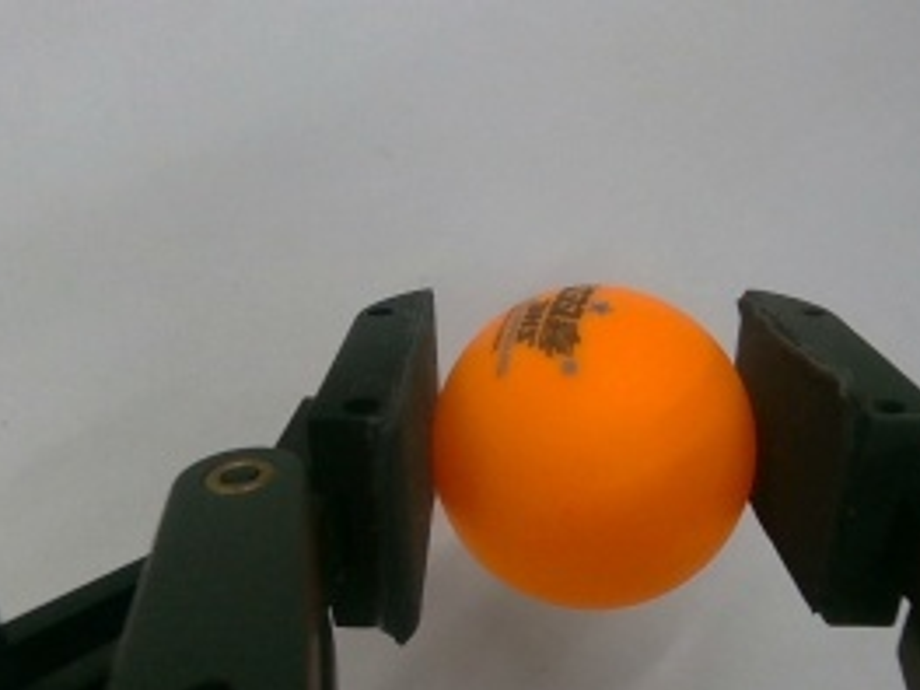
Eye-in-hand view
Question: Planning a pinch grasp: is the orange ball at (592, 450) narrower than the 0.6 in finger gap? True or false?
Answer: False.

